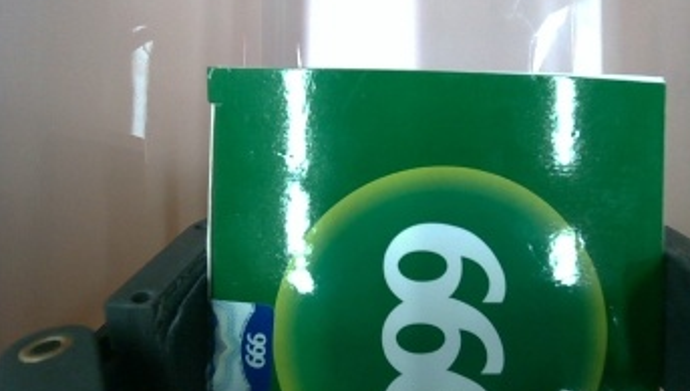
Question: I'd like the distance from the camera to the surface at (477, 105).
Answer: 2.9 inches from the camera.

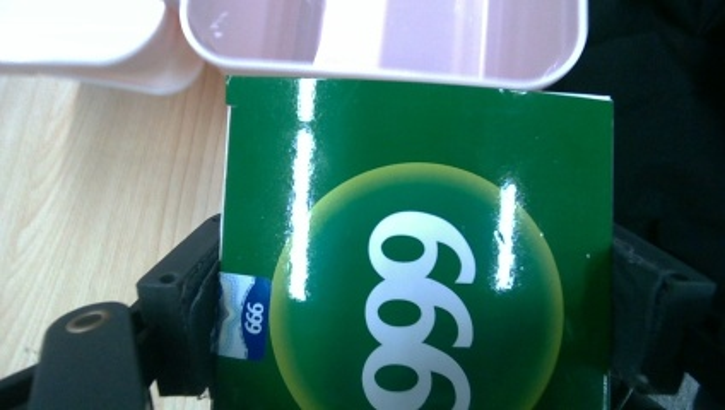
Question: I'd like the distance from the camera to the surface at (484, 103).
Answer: 2.9 inches from the camera.

